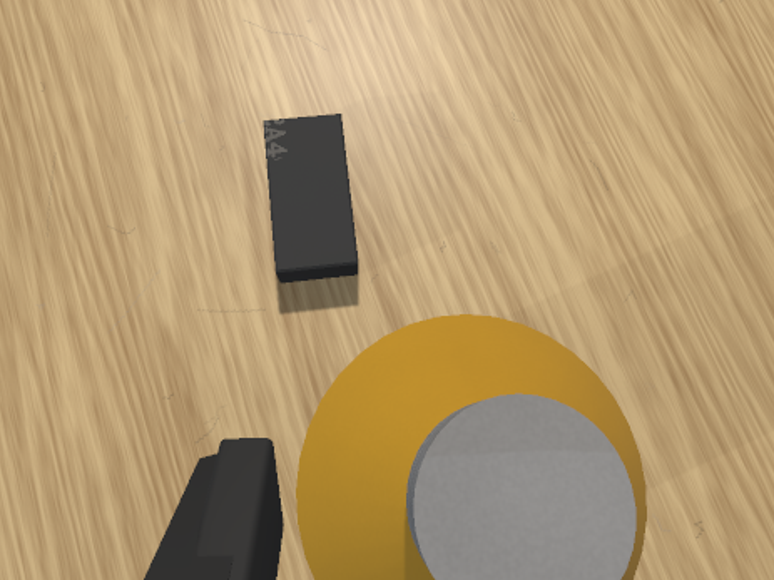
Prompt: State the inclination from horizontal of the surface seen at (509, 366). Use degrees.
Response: 52 degrees

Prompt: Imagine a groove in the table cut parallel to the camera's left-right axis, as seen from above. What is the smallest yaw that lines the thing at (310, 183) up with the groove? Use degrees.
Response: 83 degrees

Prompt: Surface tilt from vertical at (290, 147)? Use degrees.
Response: 90 degrees

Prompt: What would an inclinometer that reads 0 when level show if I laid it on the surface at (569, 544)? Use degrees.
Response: 0 degrees

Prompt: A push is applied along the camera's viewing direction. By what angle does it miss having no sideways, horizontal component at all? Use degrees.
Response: 13 degrees

